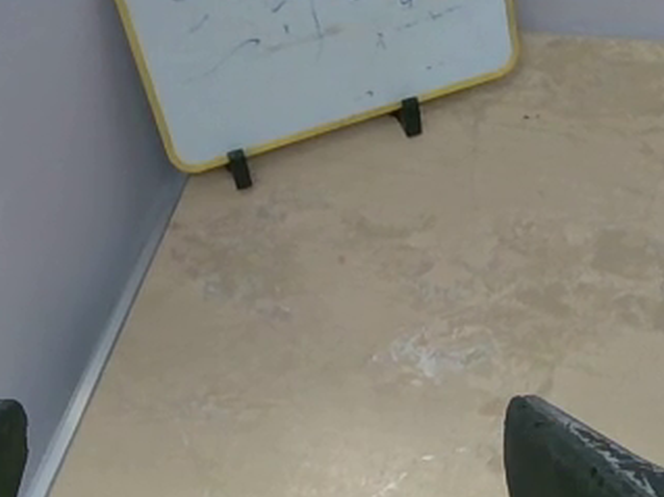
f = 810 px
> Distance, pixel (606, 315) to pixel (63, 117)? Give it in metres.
0.398 m.
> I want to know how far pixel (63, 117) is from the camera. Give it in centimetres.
56.2 cm.
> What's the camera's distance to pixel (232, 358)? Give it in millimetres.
565 mm.
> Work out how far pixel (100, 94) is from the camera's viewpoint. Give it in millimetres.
605 mm.
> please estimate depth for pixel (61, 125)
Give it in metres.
0.560 m.
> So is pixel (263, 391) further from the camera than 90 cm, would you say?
No.
